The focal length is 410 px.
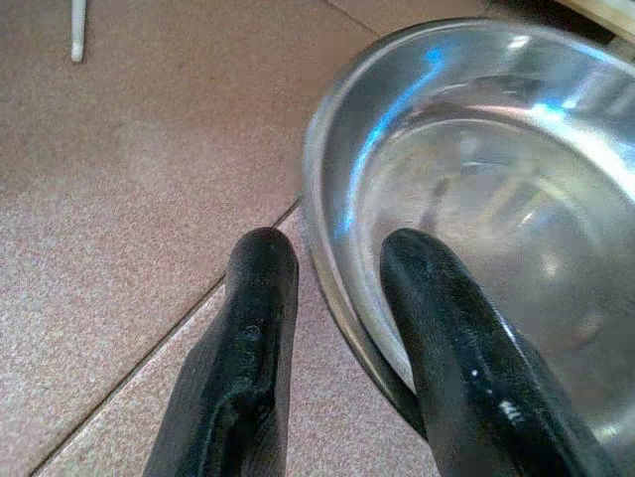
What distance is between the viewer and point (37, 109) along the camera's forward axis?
0.464 ft

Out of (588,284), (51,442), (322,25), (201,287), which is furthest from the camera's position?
(322,25)

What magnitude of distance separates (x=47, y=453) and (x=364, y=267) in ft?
0.316

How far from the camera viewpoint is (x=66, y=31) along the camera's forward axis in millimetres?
162

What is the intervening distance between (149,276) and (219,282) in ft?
0.070

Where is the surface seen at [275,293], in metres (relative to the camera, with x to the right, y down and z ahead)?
(-0.009, 0.011, 0.075)

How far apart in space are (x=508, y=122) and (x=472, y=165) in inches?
1.00

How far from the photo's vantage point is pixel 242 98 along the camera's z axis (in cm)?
16.8

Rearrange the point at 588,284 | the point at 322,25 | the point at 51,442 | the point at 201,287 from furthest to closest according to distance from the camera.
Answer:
the point at 322,25
the point at 588,284
the point at 201,287
the point at 51,442

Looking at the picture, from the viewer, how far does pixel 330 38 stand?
20.2cm

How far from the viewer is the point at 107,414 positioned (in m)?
0.103

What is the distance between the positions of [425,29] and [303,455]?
0.469 ft

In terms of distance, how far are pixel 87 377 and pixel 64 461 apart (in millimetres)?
20

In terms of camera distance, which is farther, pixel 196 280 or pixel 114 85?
pixel 114 85

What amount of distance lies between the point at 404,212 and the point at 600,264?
8.0cm

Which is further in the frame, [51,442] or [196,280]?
[196,280]

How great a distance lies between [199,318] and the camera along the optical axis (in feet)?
0.394

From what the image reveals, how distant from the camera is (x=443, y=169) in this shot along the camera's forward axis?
0.530ft

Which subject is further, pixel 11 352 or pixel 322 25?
pixel 322 25

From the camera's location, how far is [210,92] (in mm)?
166

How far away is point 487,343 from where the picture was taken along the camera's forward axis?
0.062m

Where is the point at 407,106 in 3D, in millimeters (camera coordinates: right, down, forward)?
(32, -49, 153)

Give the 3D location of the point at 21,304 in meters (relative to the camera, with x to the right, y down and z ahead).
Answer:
(-0.084, 0.019, 0.110)
